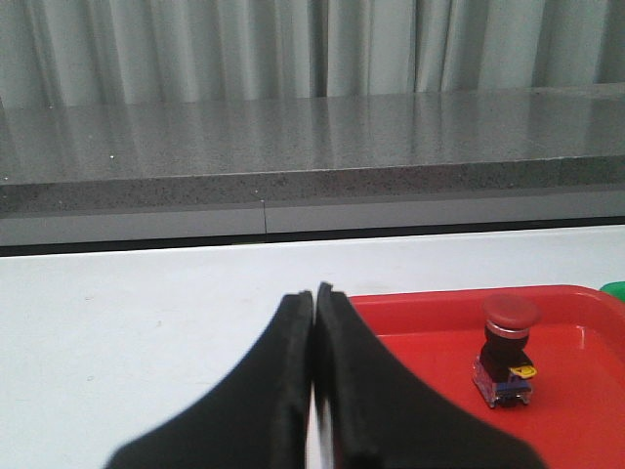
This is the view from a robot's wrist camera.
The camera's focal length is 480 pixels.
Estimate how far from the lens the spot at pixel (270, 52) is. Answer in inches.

Its depth is about 46.4 inches.

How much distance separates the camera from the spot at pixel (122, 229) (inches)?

25.2 inches from the camera.

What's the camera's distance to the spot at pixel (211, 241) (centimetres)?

That's 65.1 centimetres.

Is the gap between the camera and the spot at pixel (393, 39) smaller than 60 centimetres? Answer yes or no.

No.

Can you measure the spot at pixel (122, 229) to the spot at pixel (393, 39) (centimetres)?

I'd say 81.7 centimetres.

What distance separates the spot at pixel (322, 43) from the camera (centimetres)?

It's roughly 118.7 centimetres from the lens.

